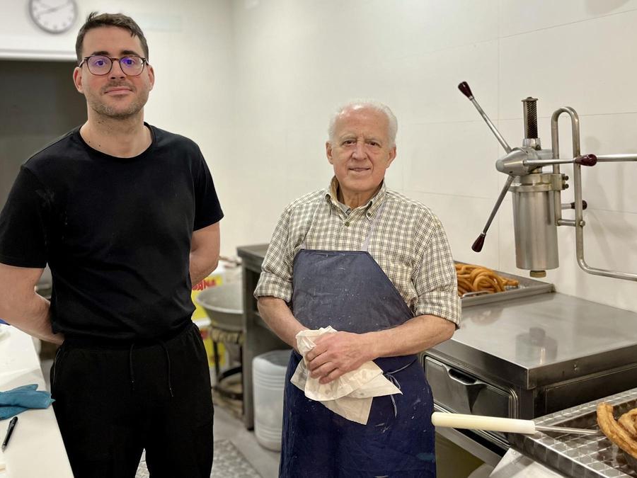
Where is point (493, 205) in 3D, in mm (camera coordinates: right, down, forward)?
(643, -122, 2574)

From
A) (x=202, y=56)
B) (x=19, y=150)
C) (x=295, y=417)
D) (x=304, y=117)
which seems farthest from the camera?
(x=19, y=150)

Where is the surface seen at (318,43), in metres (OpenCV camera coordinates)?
(0.00, -1.04, 3.67)

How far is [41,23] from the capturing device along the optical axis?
14.0ft

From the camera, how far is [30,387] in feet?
5.18

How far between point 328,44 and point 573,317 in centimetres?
207

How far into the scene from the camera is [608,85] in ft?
7.00

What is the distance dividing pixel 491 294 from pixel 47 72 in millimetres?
4792

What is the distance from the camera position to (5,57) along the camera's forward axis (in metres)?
4.24

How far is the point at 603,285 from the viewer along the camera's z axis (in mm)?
2211

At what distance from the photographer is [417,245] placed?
1.71 m

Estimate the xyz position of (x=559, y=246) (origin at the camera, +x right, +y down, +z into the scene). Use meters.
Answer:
(0.80, 0.02, 2.34)

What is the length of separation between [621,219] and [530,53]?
2.14 ft

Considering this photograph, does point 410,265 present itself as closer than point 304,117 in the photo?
Yes

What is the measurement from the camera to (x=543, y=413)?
5.62 feet

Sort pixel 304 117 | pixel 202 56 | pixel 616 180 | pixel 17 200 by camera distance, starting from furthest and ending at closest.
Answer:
pixel 202 56
pixel 304 117
pixel 616 180
pixel 17 200

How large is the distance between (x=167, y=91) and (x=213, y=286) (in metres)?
1.47

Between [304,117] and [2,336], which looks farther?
[304,117]

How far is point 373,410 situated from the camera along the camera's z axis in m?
1.68

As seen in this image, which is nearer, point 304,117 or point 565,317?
point 565,317

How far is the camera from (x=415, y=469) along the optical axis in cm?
172

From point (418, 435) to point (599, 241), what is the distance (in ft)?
3.07

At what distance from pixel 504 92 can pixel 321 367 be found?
1377 millimetres
